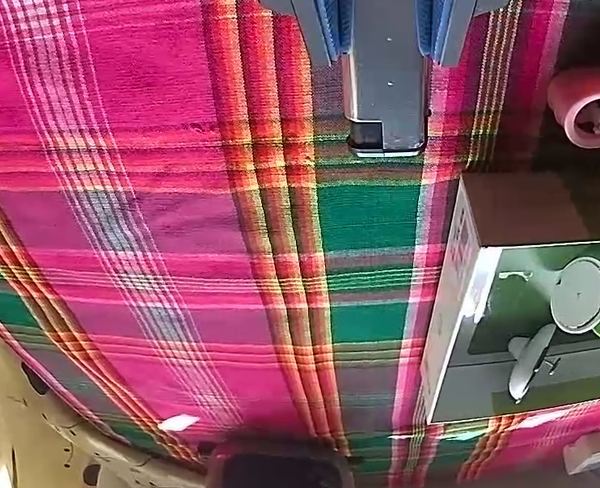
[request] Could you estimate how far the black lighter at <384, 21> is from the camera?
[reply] roughly 10.3cm
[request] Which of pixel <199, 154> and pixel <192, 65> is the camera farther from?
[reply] pixel <199, 154>
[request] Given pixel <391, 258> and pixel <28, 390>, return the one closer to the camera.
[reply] pixel <391, 258>
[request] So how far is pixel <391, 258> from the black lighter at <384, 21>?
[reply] roughly 11.7cm
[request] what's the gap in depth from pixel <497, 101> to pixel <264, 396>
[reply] roughly 17.4cm
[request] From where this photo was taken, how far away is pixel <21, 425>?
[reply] roughly 46.1cm
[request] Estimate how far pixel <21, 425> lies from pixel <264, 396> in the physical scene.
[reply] roughly 33.7cm
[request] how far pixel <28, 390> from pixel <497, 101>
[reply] roughly 50.2cm
